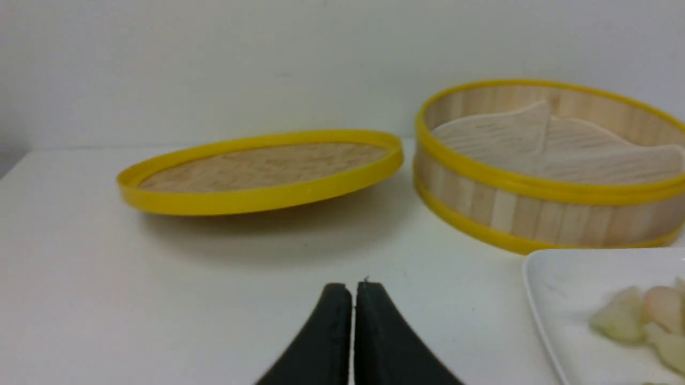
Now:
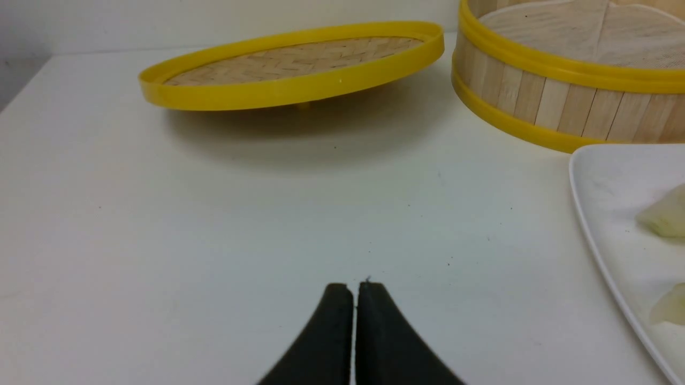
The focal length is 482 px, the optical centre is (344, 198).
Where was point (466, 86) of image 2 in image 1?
[426, 190]
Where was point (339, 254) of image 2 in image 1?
hidden
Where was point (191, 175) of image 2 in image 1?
[162, 274]
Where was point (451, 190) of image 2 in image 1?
[416, 290]
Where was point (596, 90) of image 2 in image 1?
[542, 200]
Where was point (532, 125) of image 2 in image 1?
[487, 227]
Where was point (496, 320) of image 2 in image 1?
out of view
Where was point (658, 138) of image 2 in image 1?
[602, 242]
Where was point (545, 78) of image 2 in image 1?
[495, 189]
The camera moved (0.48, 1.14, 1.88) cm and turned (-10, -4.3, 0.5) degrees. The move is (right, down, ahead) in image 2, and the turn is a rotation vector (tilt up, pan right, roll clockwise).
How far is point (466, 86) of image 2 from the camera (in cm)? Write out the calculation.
Match in image 1: (426, 190)
Lens distortion: small
Without the rotation = (426, 190) rotated by (10, 4.3, -0.5) degrees = (465, 103)
Shift in y = 103 - 86 = 17 px
Pixels from centre = 103 - 198 = -95 px
Depth = (focal length * move down - pixels from centre * move ahead) / shift = (482 * 1.14 - (-95) * 1.88) / 17 = (549.48 - (-178.6)) / 17 = 728.08 / 17 = 42.8 cm
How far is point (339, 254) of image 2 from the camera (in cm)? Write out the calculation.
Match in image 1: hidden, so can't triangulate
Depth ~ 29.5 cm
